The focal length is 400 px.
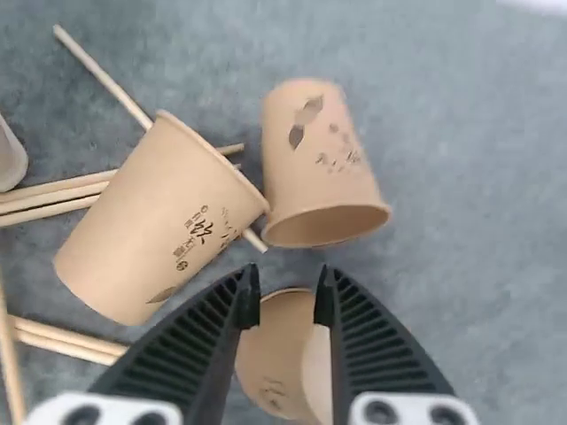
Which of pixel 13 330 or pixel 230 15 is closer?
pixel 13 330

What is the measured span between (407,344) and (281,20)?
28.1 cm

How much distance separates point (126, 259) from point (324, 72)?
0.680 ft

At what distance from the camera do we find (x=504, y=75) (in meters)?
0.356

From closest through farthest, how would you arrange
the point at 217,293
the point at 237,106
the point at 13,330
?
the point at 217,293
the point at 13,330
the point at 237,106

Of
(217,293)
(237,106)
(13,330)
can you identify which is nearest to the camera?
(217,293)

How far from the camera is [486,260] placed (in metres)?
0.295

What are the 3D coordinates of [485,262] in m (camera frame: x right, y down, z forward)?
(0.142, 0.036, 0.294)

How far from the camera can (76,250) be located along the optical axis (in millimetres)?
179

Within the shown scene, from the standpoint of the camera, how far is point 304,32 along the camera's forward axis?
310 millimetres

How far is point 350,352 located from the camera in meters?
0.093

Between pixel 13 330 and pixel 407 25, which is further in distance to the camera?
pixel 407 25

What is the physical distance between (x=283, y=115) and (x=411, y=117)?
13.2 cm

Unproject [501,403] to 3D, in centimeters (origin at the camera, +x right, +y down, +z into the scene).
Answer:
(14.0, 12.6, 26.6)

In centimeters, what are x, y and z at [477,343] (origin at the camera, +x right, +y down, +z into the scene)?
(12.7, 8.9, 27.3)

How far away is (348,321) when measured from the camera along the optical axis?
104 millimetres

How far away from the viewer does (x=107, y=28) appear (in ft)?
0.879

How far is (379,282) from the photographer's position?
267mm

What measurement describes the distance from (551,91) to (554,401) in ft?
0.871

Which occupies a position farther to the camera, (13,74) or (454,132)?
(454,132)

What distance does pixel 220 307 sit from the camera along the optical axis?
0.373 ft

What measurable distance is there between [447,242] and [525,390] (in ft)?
0.367

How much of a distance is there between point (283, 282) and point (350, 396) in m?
0.169
